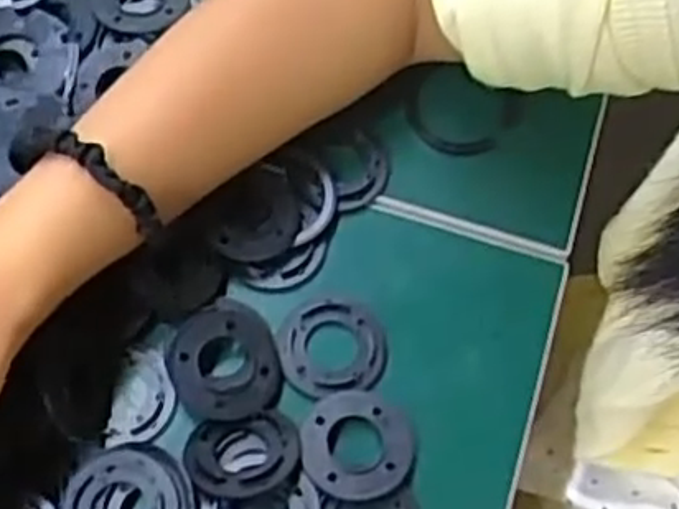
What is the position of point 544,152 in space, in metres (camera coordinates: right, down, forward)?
(0.091, -0.046, 0.462)

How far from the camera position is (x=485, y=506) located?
1.325 ft

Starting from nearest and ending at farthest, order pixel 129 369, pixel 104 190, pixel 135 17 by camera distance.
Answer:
pixel 104 190 → pixel 129 369 → pixel 135 17

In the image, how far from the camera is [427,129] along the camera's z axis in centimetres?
46.7

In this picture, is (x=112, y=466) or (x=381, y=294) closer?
(x=112, y=466)

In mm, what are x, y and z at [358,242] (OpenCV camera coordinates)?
(8, -5, 444)

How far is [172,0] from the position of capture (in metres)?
0.470

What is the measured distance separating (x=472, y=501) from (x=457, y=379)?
1.97 inches

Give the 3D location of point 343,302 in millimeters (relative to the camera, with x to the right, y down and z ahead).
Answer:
(2, 20, 432)

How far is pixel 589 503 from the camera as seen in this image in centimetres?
49.5

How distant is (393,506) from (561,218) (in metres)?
0.147

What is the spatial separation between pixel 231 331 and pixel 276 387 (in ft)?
0.095

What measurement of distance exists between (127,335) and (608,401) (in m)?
0.200

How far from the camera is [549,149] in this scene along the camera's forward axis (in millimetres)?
462

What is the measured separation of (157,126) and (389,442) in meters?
0.153

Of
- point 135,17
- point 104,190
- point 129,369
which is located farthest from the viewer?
point 135,17

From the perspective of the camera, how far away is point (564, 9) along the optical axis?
0.374 m

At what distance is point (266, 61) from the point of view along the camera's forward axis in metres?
0.403

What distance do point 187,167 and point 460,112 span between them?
0.137 metres

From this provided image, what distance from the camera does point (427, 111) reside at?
18.43 inches

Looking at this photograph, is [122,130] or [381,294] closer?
[122,130]

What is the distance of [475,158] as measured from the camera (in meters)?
0.464

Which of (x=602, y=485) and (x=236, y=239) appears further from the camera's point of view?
(x=602, y=485)
